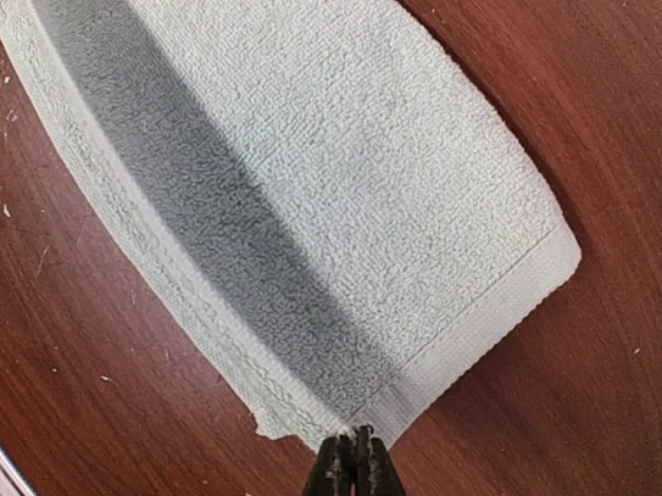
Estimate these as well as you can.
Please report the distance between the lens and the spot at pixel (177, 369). 14.6 centimeters from the camera.
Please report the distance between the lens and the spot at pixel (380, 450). 8.2 centimeters from the camera.
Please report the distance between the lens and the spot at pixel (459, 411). 13.6 centimeters from the camera.
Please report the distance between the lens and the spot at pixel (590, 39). 11.5 centimeters from the camera.
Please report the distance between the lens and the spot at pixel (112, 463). 15.8 centimeters from the camera.
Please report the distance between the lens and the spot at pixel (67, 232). 14.6 centimeters from the camera.
